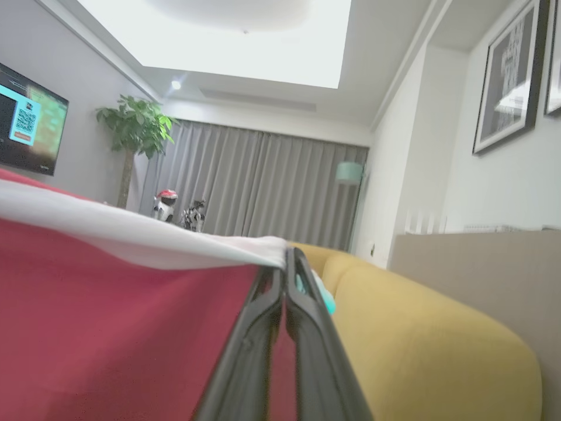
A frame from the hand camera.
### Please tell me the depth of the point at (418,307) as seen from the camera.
~0.6 m

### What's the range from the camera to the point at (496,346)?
~0.5 m

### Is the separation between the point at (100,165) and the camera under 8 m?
Yep

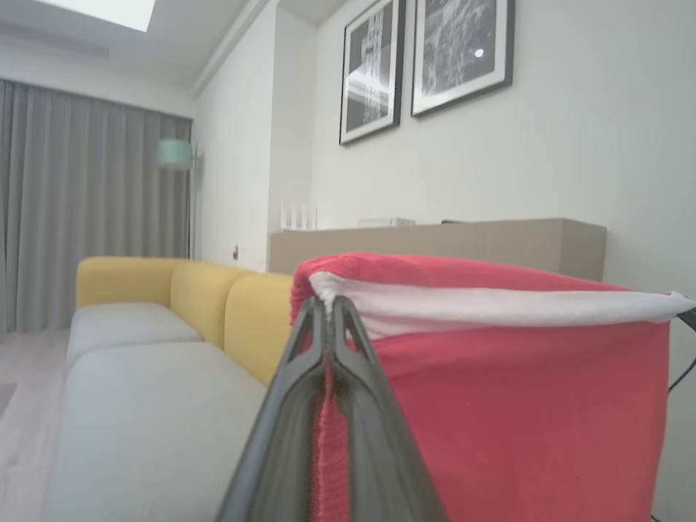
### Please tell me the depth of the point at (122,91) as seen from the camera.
~3.2 m

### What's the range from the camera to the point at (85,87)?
~3.0 m

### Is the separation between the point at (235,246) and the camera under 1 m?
Nope

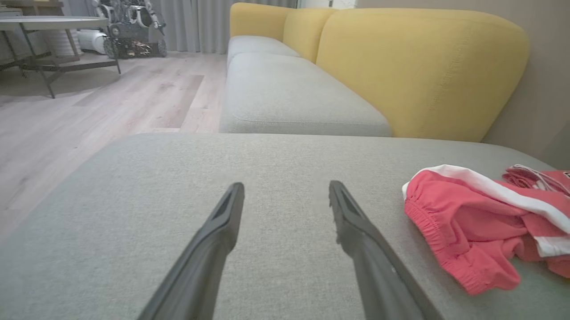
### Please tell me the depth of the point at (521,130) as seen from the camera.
~0.7 m

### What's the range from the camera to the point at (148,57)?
~2.7 m

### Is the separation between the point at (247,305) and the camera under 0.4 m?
Yep

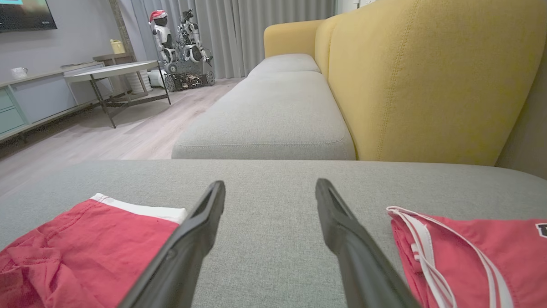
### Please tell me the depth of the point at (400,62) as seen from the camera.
~0.5 m

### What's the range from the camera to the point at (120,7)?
~3.0 m

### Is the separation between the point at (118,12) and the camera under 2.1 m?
Nope

